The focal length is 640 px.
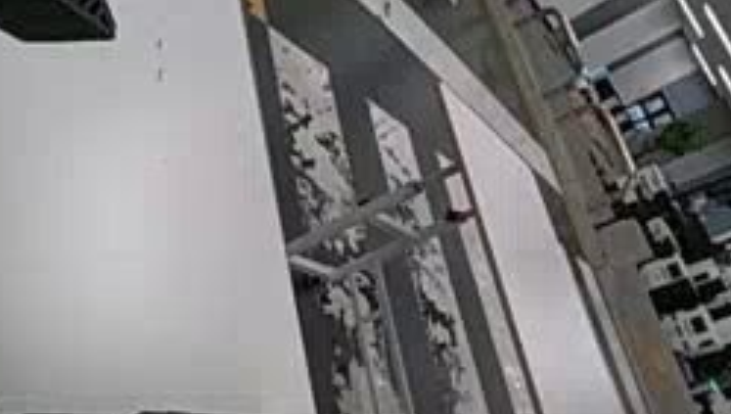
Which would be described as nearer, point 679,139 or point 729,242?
point 729,242

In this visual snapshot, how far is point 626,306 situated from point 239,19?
6.609m

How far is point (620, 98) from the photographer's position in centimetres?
1149.0

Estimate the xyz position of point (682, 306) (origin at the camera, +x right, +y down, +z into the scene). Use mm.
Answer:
(4081, 1290, 8239)

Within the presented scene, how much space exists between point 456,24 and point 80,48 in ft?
17.971

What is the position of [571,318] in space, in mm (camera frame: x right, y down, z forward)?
(492, 268, 1532)

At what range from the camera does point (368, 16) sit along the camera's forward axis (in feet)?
12.093

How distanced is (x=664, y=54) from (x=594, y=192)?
5.126 meters

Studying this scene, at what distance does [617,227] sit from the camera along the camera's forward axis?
6.264 m

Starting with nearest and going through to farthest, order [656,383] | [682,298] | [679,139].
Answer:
[656,383], [682,298], [679,139]

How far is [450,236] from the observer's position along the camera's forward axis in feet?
10.794

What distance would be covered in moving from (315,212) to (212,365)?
1.767 metres

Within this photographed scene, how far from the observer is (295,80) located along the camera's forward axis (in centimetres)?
254.3

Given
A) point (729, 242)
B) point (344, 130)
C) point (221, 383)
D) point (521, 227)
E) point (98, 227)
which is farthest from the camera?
point (729, 242)

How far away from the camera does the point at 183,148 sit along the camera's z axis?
1.870ft

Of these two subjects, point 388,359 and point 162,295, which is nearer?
point 162,295

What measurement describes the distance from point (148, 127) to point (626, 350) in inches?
249.97

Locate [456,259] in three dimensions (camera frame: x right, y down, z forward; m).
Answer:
(0.455, 0.268, 3.226)

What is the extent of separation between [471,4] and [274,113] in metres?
4.959

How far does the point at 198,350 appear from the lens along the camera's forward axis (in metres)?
0.478

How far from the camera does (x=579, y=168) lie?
7324mm

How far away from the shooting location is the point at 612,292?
255.37 inches

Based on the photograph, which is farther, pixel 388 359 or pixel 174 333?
pixel 388 359
